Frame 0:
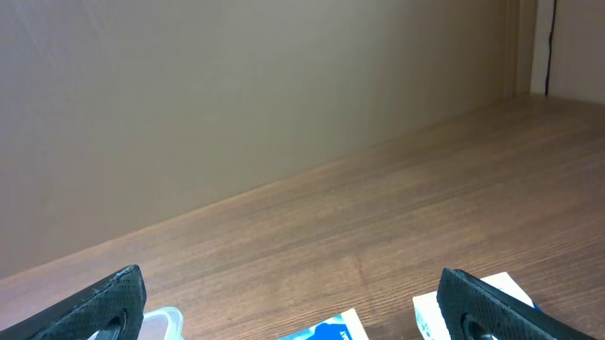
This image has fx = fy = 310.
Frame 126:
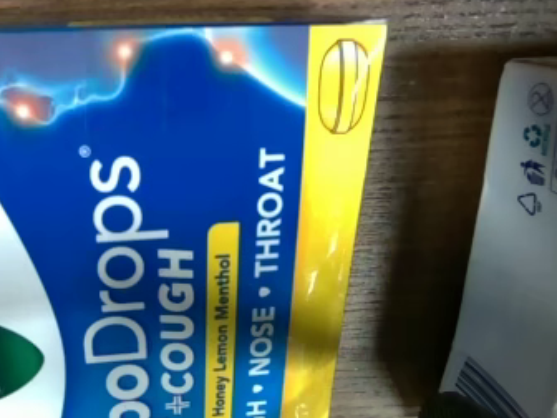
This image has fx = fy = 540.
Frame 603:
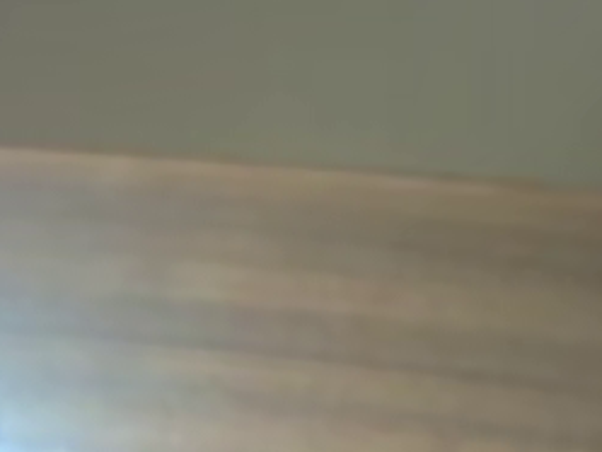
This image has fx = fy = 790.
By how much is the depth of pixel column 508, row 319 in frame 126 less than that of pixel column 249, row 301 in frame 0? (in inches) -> 9.2 inches.
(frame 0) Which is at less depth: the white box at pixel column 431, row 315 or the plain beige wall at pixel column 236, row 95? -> The white box.
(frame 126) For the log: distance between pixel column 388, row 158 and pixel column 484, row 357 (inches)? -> 2.0 inches.
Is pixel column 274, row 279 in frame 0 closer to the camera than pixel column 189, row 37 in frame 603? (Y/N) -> Y.
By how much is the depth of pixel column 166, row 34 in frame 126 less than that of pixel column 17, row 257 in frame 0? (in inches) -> 21.7 inches.
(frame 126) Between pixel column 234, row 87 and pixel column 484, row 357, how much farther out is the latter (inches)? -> 2.1 inches.
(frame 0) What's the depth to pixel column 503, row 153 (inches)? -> 18.4 inches.
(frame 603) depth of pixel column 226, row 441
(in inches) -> 22.8 inches.
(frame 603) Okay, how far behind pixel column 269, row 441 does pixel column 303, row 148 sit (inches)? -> 7.9 inches.
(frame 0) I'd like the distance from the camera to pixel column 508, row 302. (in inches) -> 2.7 inches.
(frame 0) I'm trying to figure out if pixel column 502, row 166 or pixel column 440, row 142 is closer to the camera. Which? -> Pixel column 502, row 166.
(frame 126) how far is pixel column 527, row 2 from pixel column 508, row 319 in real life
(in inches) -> 2.6 inches.
